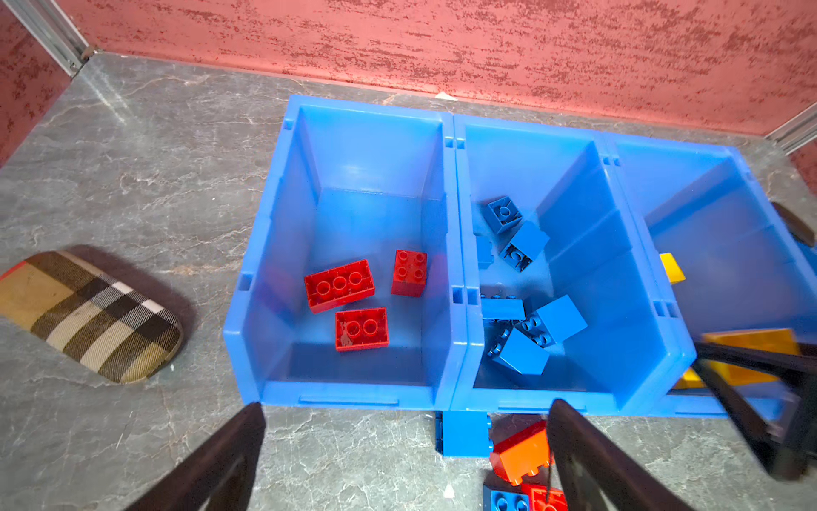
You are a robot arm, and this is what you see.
Operator: Which half of the frame is the better place to drop a tool that must not touch the part of the plaid case near (x=112, y=328), left or right?
Robot: right
Operator: Starting at the middle of the photo, does the path to the plaid case near (x=112, y=328) head towards or away from the left border?
Robot: towards
